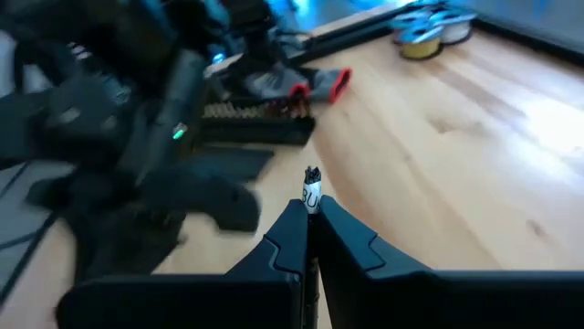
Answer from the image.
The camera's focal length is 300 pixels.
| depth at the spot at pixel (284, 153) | 39.4 cm |
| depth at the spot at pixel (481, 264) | 22.3 cm |
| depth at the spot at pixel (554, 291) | 3.6 cm |
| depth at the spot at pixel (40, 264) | 36.0 cm |
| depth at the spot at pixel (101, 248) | 17.0 cm |
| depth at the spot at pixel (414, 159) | 32.2 cm |
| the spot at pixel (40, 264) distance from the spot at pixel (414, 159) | 46.0 cm |
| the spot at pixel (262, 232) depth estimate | 30.5 cm |
